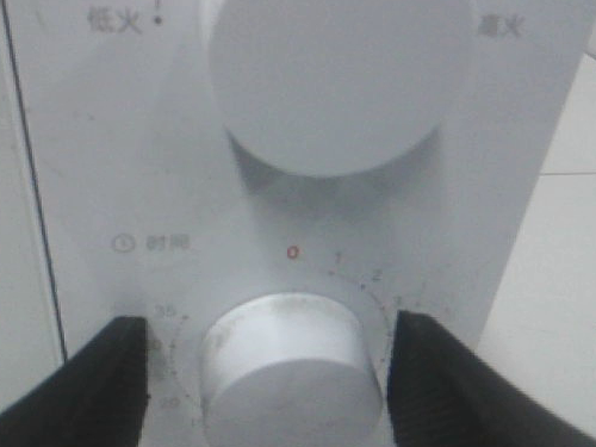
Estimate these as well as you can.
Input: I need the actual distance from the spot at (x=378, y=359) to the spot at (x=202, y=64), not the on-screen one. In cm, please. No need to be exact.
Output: 8
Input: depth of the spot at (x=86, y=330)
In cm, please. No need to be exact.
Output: 13
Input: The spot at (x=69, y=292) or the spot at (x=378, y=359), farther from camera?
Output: spot at (x=378, y=359)
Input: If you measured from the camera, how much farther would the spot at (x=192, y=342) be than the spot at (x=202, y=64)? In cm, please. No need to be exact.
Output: 3
